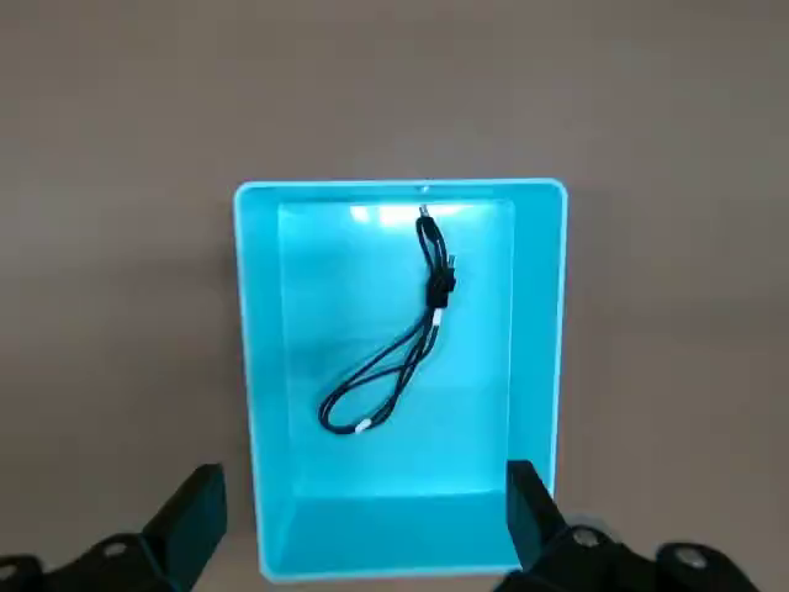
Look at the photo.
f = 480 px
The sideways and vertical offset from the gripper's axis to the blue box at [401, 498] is 1cm to the right and 19cm down.
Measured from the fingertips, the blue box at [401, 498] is 36cm away.
